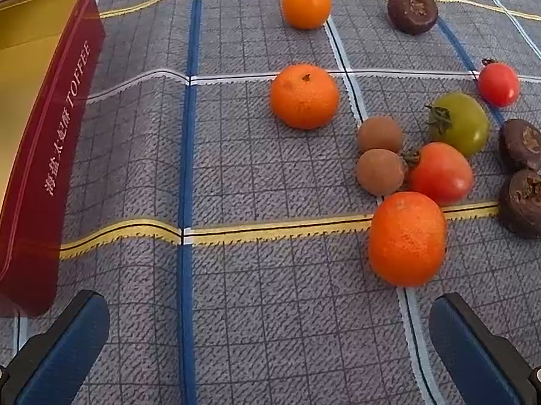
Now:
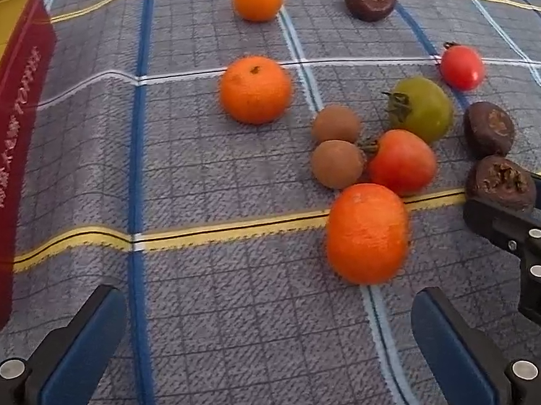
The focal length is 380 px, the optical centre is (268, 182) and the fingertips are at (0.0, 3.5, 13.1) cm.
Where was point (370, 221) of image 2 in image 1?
[412, 227]
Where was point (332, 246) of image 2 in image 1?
[374, 249]
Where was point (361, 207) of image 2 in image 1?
[404, 214]
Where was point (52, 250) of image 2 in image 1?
[102, 239]
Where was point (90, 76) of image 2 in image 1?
[141, 73]
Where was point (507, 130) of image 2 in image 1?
[539, 147]
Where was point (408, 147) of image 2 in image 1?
[447, 160]
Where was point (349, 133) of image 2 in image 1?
[392, 143]
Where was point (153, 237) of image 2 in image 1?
[202, 232]
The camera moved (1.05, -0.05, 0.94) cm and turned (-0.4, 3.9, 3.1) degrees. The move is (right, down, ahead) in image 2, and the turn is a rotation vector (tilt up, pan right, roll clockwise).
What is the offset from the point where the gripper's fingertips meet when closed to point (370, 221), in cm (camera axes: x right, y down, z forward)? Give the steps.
In image 1: (412, 227)
Lens distortion: too large to triangulate
Estimated depth: about 13.8 cm
Right of the camera = (x - centre x) * depth / focal length = (370 - 268) * 13.8 / 380 = 3.7 cm
Down from the camera = (y - centre y) * depth / focal length = (221 - 182) * 13.8 / 380 = 1.4 cm
Offset = (right, down, depth) - fingertips = (3.7, 1.4, 13.8) - (0.0, 3.5, 13.1) = (3.7, -2.1, 0.7) cm
Between the fingers? no
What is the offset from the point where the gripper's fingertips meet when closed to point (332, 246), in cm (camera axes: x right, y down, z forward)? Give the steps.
In image 1: (374, 249)
Lens distortion: too large to triangulate
Estimated depth: about 14.3 cm
Right of the camera = (x - centre x) * depth / focal length = (332 - 268) * 14.3 / 380 = 2.4 cm
Down from the camera = (y - centre y) * depth / focal length = (246 - 182) * 14.3 / 380 = 2.4 cm
Offset = (right, down, depth) - fingertips = (2.4, 2.4, 14.3) - (0.0, 3.5, 13.1) = (2.4, -1.1, 1.2) cm
Between the fingers? maybe
